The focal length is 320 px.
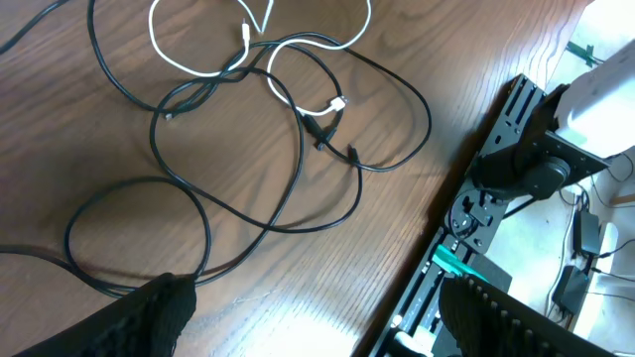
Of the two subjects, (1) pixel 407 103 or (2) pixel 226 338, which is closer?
(2) pixel 226 338

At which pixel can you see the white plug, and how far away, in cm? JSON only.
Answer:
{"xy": [338, 104], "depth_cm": 41.7}

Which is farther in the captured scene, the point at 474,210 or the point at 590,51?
the point at 590,51

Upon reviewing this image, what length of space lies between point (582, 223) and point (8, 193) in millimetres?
2133

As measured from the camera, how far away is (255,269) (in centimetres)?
33.8

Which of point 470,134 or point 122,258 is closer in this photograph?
point 122,258

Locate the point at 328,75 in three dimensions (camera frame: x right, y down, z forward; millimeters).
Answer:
(12, -136, 427)

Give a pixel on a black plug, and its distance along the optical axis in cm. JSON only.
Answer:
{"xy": [319, 129], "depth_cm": 39.8}

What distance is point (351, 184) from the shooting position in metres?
0.40

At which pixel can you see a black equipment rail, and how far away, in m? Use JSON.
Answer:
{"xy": [478, 220], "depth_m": 0.392}

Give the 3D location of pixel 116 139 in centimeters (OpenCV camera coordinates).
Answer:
(-21.1, -4.1, 33.3)

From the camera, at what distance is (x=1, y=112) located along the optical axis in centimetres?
30.9

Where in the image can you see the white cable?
(156, 47)

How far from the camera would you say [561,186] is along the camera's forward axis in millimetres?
321

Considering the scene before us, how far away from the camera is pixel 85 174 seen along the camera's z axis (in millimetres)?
316

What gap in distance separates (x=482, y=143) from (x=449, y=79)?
0.372 feet

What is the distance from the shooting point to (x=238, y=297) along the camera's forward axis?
1.070 feet

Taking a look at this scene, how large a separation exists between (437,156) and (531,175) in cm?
13.2

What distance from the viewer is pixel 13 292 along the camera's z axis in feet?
0.91

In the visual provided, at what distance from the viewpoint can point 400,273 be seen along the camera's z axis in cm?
38.2
